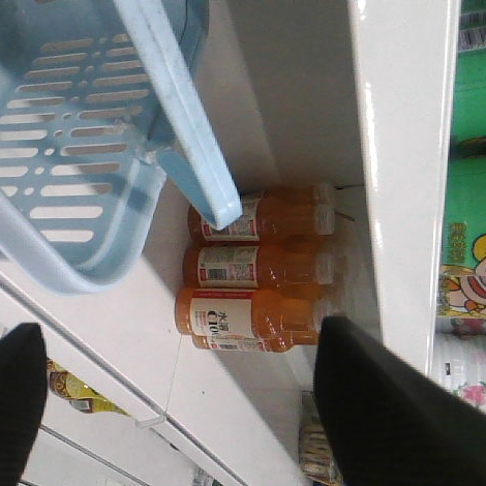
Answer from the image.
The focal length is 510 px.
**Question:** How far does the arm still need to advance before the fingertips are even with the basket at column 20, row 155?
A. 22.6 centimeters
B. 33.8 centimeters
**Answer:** A.

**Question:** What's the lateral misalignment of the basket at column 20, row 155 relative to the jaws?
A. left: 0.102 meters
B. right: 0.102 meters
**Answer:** A.

